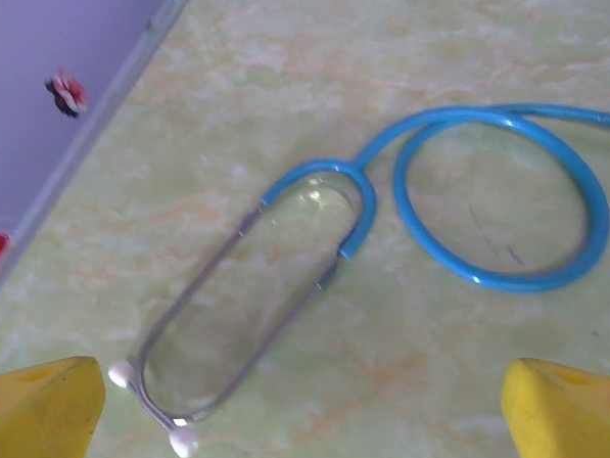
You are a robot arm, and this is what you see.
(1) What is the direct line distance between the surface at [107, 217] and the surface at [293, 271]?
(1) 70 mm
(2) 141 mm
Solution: (2)
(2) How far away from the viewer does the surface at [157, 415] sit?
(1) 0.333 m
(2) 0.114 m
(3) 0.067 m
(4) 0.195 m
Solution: (4)
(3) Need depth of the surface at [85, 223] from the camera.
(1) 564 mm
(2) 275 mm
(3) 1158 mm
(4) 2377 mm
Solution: (2)
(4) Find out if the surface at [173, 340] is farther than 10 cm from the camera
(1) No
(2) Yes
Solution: (2)
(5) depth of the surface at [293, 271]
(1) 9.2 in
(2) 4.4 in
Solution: (1)
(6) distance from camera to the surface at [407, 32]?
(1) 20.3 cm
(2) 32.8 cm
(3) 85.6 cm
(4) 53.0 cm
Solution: (2)
